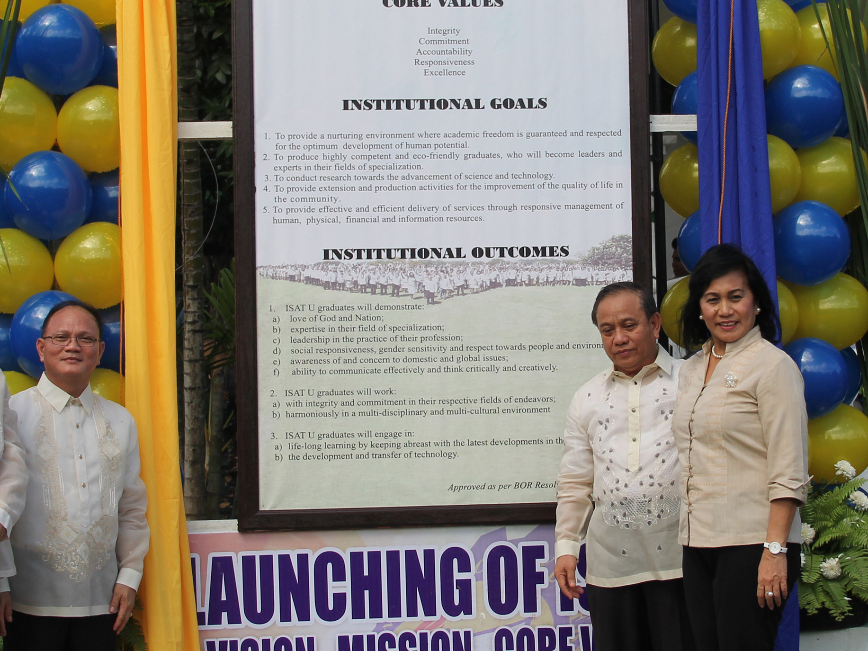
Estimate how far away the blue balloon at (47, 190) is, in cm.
360.2
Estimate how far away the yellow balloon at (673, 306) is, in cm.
390.8
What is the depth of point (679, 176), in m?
4.031
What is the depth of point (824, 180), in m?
3.895
